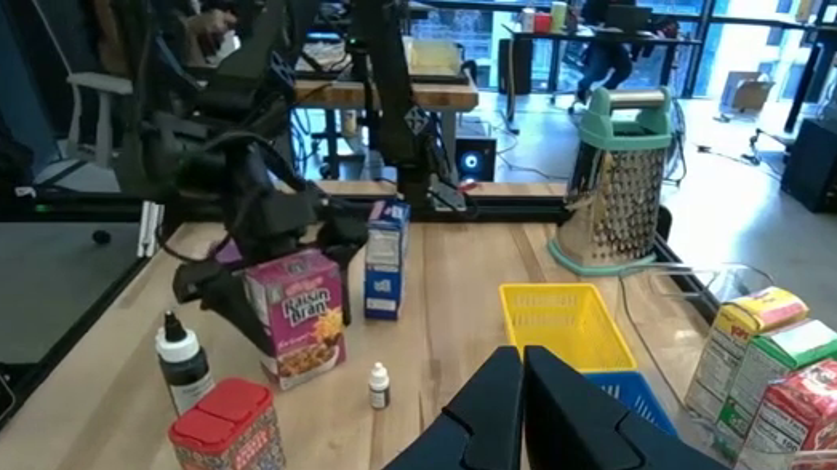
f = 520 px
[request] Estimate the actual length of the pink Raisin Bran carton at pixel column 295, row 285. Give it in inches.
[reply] 4.9 inches.
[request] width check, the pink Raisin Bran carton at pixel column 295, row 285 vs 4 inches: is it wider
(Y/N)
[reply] N.
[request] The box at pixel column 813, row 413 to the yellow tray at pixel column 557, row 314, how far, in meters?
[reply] 0.298 meters.
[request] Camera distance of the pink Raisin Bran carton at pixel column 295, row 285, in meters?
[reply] 0.473 meters.
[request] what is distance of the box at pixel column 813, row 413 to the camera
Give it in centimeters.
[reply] 34.3 centimeters.
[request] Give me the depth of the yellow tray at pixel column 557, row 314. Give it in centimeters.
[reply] 60.4 centimeters.
